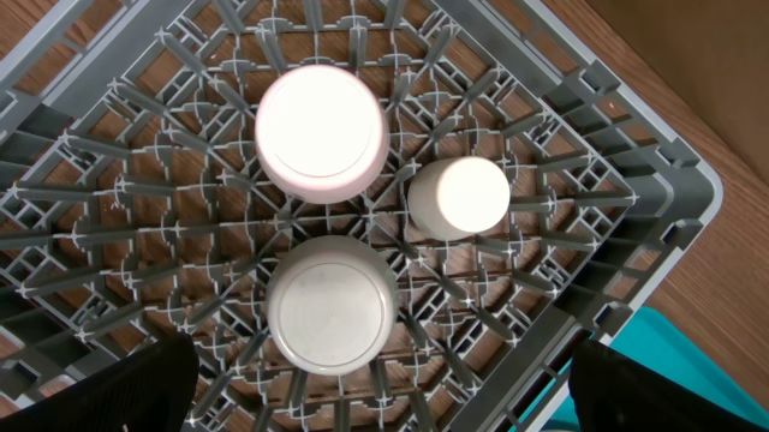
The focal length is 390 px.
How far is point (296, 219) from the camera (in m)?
0.38
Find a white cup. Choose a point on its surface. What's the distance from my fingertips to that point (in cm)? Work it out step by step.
Where the fingertips would meet: at (382, 355), depth ≈ 9.5 cm
White cup: at (460, 186), depth ≈ 29.0 cm
Ahead = object depth - fingertip depth = 29.0 - 9.5 = 19.5 cm
Right of the fingertips ≈ 5.6 cm
Down from the fingertips ≈ -5.7 cm
Distance = √(ahead² + right² + down²) = √(19.5² + 5.6² + (-5.7)²) = 21.1 cm
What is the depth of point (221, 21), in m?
0.37
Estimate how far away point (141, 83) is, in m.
0.37
